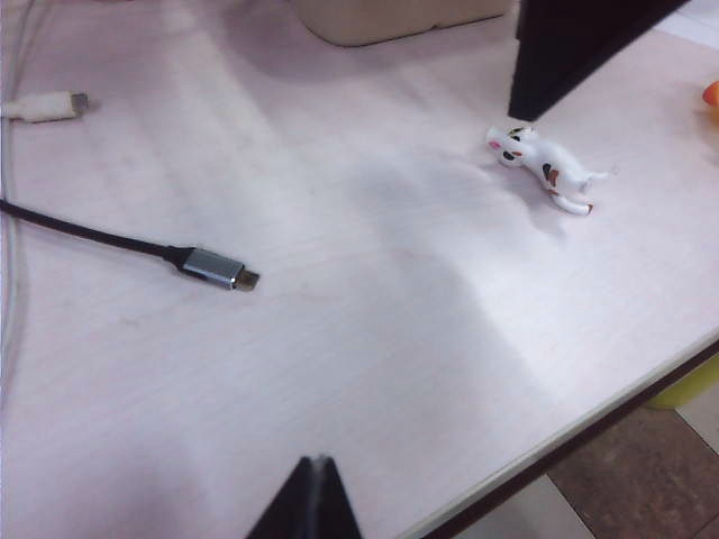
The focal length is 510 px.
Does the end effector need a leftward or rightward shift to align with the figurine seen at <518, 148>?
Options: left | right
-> right
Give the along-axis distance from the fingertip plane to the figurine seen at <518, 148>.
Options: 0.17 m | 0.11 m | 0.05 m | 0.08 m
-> 0.17 m
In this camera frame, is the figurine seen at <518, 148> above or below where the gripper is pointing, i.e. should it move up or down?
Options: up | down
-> up
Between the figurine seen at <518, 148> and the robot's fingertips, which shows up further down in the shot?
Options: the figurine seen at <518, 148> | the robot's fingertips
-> the robot's fingertips
